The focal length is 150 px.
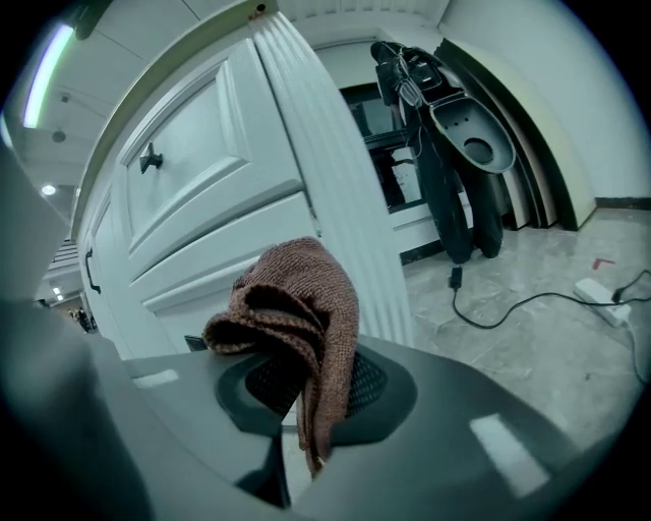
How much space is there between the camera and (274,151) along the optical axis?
0.319ft

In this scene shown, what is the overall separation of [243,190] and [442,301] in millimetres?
738

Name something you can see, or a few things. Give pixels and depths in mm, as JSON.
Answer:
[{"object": "cloth", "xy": [296, 304], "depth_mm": 73}, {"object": "fluted corner post", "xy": [335, 193], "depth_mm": 101}]

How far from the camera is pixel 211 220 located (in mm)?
108

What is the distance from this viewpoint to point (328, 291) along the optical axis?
7.6 cm

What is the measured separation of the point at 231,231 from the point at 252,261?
29mm

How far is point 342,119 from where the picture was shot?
9.2 cm

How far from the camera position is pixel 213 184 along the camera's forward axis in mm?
103

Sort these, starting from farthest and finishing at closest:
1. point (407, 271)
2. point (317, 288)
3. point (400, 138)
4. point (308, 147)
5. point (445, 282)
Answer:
point (400, 138)
point (407, 271)
point (445, 282)
point (308, 147)
point (317, 288)

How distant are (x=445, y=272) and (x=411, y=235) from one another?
14.79 inches

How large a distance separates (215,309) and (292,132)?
0.560 feet

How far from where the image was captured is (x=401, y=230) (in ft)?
3.345

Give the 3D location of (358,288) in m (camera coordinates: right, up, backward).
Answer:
(0.025, -0.025, -0.112)

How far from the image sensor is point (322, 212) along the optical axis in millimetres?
104

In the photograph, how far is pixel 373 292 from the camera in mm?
112

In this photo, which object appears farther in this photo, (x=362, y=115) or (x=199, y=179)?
(x=362, y=115)

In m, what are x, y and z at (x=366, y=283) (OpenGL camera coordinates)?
(0.031, -0.021, -0.111)
